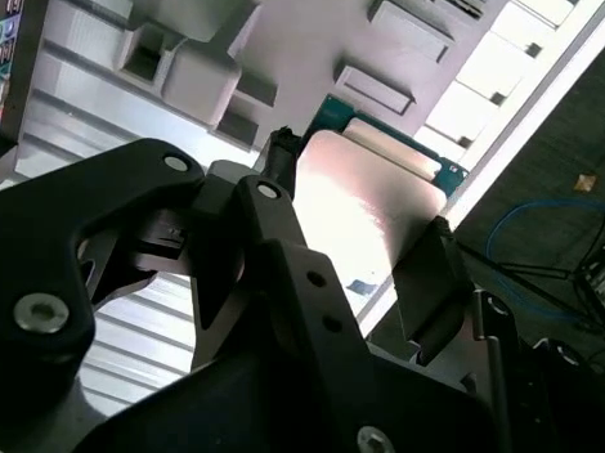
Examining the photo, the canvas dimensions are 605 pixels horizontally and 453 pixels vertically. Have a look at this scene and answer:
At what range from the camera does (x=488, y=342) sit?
0.103 meters

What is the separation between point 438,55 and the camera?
0.341m

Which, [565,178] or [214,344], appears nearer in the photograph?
[214,344]

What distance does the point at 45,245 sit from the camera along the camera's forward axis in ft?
0.247

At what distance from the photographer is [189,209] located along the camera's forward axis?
0.106m

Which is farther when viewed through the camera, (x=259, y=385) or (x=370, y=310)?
(x=370, y=310)

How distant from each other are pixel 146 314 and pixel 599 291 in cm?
124.0

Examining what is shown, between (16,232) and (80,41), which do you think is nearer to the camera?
(16,232)

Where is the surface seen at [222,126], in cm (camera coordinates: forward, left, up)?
(35.3, 5.5, 6.8)

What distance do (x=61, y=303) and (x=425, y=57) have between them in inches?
12.93

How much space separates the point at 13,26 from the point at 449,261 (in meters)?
0.332

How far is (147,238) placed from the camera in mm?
106

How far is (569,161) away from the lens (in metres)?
1.280

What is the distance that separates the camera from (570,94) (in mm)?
1196

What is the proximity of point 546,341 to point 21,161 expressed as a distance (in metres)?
0.413

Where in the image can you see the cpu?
[370,205]

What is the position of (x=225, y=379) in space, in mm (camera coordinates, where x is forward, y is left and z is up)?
(74, 11, -22)

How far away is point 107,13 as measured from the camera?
34.4 centimetres
